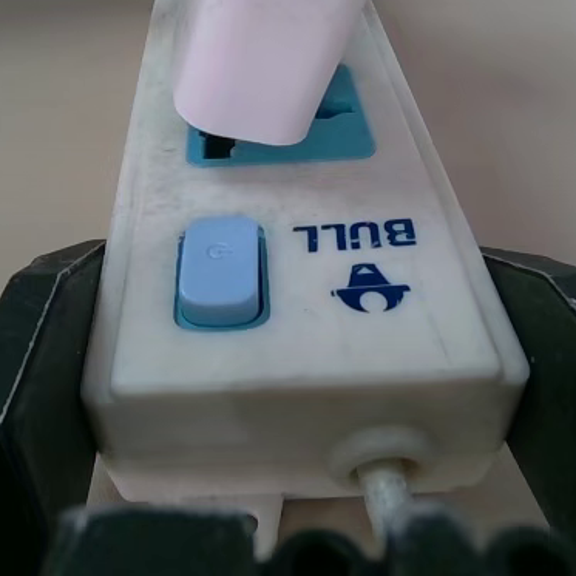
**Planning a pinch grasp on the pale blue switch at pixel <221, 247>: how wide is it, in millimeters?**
11mm

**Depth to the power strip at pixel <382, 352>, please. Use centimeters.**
7.4cm

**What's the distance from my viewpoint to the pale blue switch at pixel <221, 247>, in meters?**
0.084m

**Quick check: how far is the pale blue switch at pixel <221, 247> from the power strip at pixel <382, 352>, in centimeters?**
2.5cm

